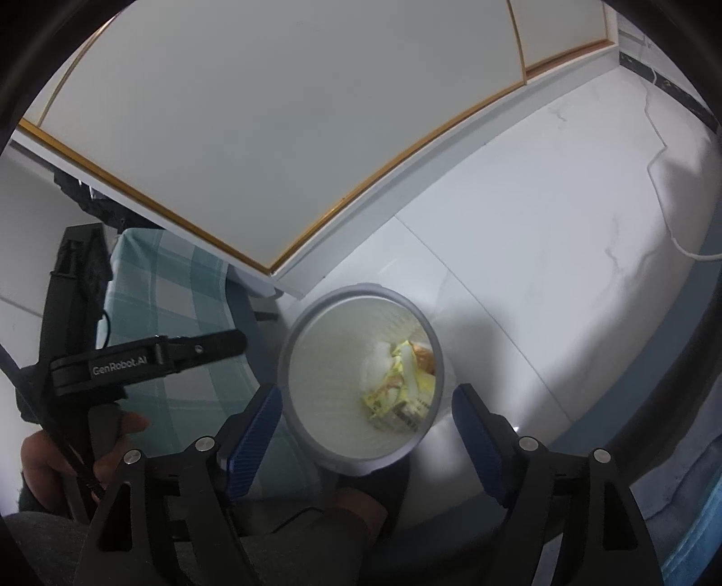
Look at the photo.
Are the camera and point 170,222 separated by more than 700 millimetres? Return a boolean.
false
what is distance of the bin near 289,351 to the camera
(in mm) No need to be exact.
roughly 333 millimetres
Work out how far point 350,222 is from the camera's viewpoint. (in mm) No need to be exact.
roughly 552 millimetres
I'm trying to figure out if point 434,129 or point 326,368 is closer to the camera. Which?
point 326,368
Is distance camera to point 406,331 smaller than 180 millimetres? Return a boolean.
false
